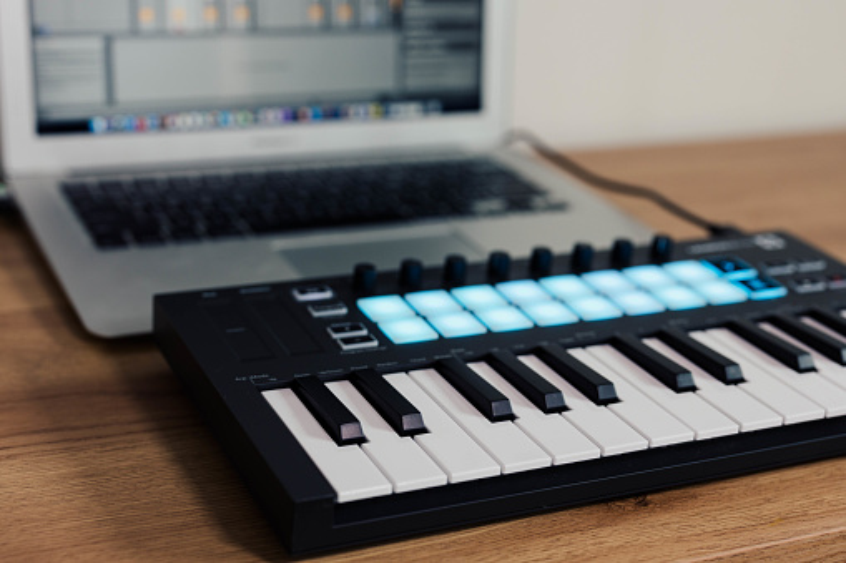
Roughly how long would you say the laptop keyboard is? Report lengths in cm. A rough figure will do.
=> around 25 cm
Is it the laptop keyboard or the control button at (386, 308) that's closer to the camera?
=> The control button, it seems.
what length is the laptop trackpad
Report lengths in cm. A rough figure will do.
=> Roughly 9 cm.
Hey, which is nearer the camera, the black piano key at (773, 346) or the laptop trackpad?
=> The black piano key is closer.
